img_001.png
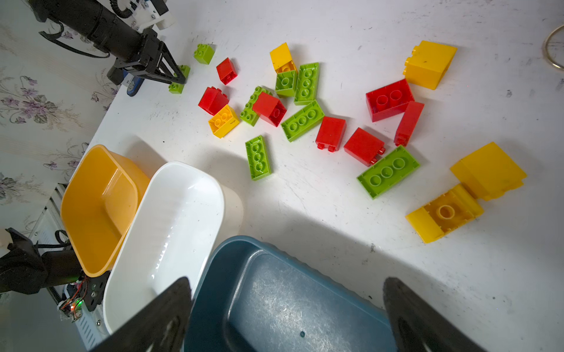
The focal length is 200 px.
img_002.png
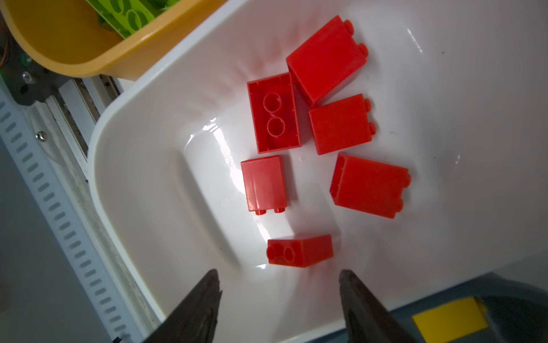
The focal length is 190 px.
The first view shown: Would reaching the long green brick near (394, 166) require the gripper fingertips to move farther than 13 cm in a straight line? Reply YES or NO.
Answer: YES
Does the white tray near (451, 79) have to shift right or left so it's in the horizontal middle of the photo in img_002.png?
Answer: Left
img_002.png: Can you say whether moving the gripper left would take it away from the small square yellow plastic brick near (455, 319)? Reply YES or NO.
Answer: YES
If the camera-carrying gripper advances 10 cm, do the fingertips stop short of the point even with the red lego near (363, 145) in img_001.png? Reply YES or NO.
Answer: YES
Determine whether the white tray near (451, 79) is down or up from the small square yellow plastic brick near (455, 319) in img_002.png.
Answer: Up
